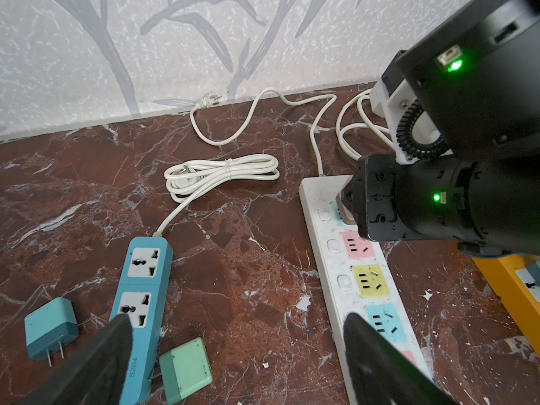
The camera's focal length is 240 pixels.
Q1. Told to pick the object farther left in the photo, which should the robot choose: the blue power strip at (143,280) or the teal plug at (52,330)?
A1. the teal plug

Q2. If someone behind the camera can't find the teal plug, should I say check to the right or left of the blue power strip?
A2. left

